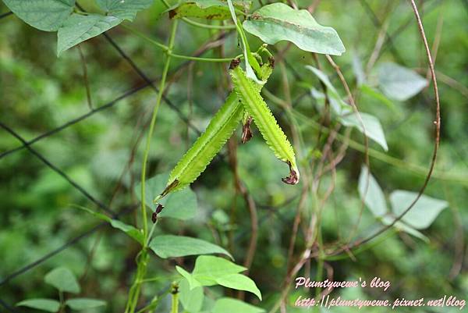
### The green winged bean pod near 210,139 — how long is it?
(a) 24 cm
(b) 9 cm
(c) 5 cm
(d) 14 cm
(d) 14 cm

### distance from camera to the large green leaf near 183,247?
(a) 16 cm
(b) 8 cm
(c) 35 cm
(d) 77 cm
(d) 77 cm

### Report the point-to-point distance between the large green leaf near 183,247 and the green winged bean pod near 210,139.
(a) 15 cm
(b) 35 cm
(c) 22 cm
(a) 15 cm

